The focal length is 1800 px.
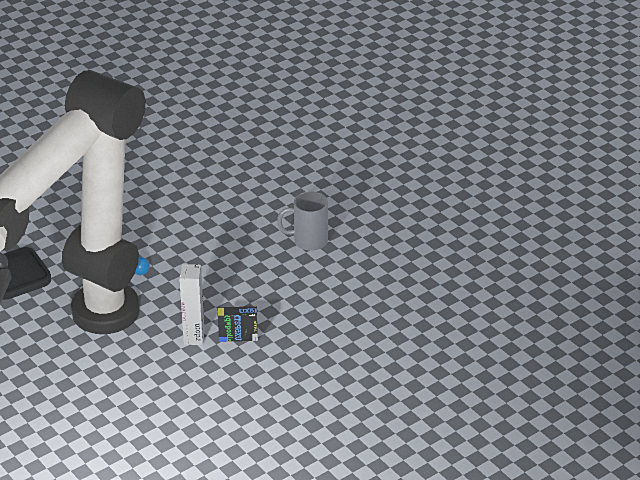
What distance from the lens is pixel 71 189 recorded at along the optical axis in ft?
13.588

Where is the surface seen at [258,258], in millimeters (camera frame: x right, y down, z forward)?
(-135, 41, 3942)

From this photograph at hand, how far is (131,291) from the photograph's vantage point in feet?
12.471

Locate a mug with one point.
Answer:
[308, 220]

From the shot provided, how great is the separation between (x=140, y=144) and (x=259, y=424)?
0.998m

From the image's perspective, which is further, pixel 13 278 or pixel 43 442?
pixel 13 278

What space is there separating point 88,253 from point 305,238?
0.526 meters

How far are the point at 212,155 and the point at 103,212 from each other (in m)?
0.680

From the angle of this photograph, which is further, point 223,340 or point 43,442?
point 223,340

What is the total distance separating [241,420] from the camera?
354.6cm

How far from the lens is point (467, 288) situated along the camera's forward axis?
3860 millimetres

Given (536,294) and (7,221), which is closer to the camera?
(7,221)

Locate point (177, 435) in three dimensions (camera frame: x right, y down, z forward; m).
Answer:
(-0.278, 0.382, 3.513)

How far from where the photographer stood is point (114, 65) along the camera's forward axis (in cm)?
455.1

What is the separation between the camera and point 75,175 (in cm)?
418.4

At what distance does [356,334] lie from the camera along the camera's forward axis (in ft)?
12.286

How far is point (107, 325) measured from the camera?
12.230ft

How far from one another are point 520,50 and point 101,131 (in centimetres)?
146.4
